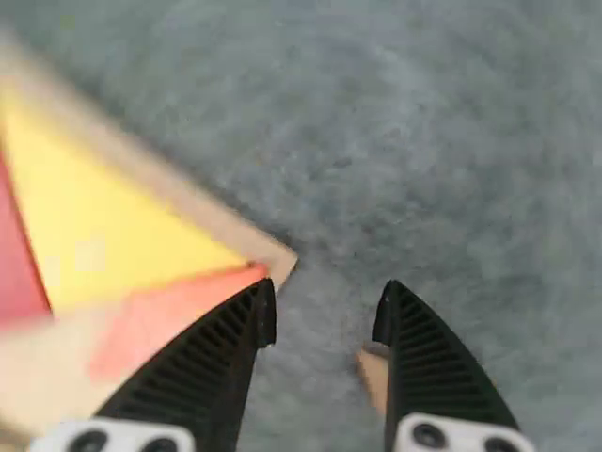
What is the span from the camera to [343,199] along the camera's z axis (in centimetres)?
16.7

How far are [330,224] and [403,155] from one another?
40mm

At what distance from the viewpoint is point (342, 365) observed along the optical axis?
0.18m

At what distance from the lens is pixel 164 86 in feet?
0.48

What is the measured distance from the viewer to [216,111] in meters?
0.15

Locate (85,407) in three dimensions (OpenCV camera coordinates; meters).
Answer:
(-0.086, 0.069, 0.162)

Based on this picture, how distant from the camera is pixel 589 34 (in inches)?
6.81

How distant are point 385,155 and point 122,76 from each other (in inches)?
3.88

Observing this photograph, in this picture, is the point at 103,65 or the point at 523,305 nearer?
the point at 103,65

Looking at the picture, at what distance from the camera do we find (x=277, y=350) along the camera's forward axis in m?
0.17

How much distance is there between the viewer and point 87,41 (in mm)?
140

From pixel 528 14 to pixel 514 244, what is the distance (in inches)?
3.65

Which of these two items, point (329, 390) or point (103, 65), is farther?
point (329, 390)

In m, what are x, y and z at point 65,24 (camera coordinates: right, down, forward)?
(-0.080, -0.065, 0.138)

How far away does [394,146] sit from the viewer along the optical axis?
6.58 inches

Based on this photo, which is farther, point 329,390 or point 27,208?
point 329,390

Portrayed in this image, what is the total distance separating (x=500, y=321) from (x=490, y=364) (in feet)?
0.07

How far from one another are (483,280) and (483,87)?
81 millimetres

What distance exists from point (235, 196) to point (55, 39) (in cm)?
7.7

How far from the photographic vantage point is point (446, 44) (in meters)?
0.16

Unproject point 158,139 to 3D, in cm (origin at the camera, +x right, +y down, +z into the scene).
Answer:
(-5.4, -3.1, 15.0)
